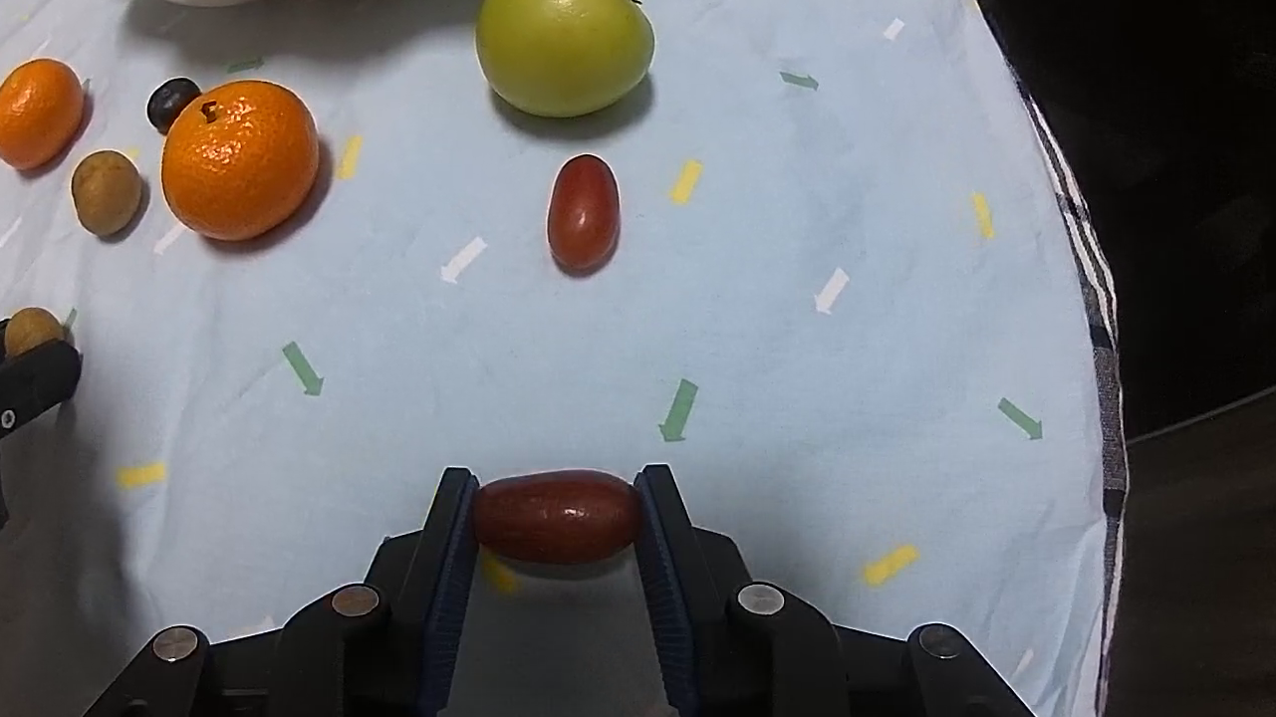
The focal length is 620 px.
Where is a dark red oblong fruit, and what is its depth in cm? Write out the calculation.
Pixel: (571, 516)
Endpoints: (556, 471), (556, 564)
Size in the image = 564 − 471 = 93 px
True size ≈ 1.7 cm
Distance from the camera = focal length × true size / size in the image = 620 × 1.7 / 93 = 11.3 cm
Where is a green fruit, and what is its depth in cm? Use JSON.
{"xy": [565, 44], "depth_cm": 14.0}
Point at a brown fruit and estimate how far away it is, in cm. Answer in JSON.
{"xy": [106, 183], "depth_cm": 15.1}
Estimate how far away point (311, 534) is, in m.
0.13
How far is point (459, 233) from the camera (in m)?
0.16
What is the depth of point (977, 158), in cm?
16.0
